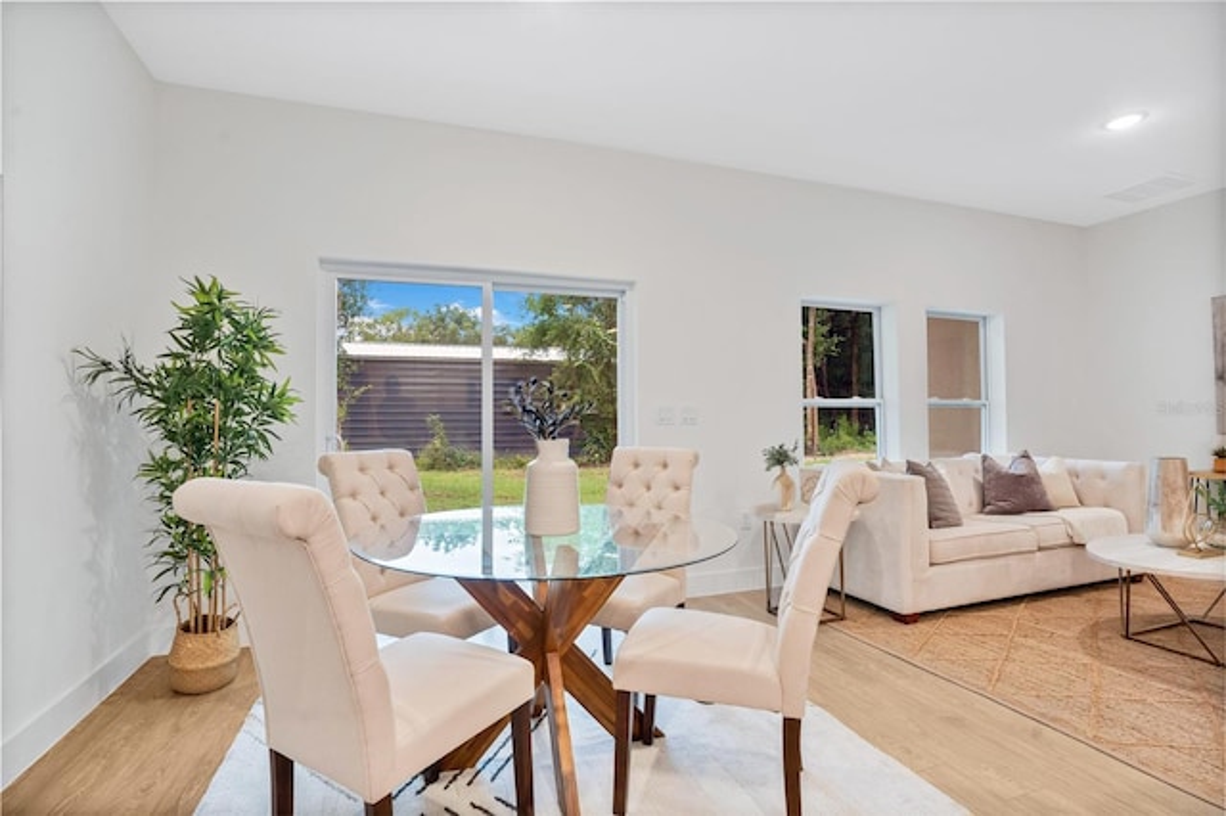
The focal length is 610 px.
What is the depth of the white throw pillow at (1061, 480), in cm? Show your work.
Edge pixels: (1048, 457), (1067, 508)
Actual span ~ 37.4 cm
Apparent span = sqrt((1067 - 1048)**2 + (508 - 457)**2) = 54 px
Distance = focal length * actual span / apparent span = 610 * 37.4 / 54 = 422.5 cm
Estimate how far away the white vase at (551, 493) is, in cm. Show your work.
Edge pixels: (551, 439), (551, 536)
Actual span ~ 35.0 cm
Apparent span = 536 - 439 = 97 px
Distance = focal length * actual span / apparent span = 610 * 35.0 / 97 = 220.1 cm
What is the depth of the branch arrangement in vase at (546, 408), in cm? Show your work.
Edge pixels: (510, 405), (595, 405)
Actual span ~ 30.8 cm
Apparent span = 595 - 510 = 85 px
Distance = focal length * actual span / apparent span = 610 * 30.8 / 85 = 221.0 cm
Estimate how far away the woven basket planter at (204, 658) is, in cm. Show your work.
Edge pixels: (188, 623), (188, 695)
Actual span ~ 29.5 cm
Apparent span = 695 - 623 = 72 px
Distance = focal length * actual span / apparent span = 610 * 29.5 / 72 = 249.9 cm
